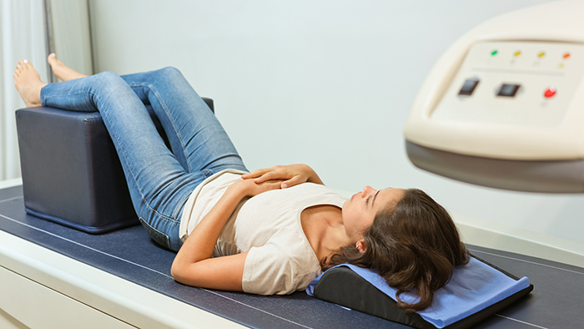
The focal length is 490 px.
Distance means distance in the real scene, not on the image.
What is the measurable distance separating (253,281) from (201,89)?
7.12 ft

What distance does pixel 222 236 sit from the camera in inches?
53.8

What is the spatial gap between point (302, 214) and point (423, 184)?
1261 mm

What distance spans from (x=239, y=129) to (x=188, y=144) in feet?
4.37

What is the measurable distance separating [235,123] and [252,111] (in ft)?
0.53

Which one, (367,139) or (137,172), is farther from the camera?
(367,139)

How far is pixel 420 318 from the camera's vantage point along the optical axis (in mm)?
1051

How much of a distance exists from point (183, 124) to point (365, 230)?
830 mm

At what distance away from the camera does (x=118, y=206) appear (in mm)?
1747

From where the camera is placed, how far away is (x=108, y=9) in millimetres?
3568

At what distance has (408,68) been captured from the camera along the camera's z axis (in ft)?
7.57

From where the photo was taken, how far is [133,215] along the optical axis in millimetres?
1797

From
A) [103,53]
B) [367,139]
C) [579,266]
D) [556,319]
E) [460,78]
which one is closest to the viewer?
[460,78]

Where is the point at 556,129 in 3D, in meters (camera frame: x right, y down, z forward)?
(0.26, -0.03, 0.48)

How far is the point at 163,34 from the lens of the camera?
129 inches

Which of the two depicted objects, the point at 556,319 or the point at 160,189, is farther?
the point at 160,189

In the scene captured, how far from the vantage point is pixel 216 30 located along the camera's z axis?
2998 millimetres

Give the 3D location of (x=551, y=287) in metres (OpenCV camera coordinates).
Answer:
(0.70, 0.33, 1.32)

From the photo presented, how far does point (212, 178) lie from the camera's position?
153 cm

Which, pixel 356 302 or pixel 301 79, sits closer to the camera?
pixel 356 302

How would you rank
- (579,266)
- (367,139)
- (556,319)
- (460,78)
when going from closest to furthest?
1. (460,78)
2. (556,319)
3. (579,266)
4. (367,139)

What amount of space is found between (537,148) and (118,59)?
11.7 feet

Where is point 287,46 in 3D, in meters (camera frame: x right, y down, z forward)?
(-0.03, -0.66, 2.72)
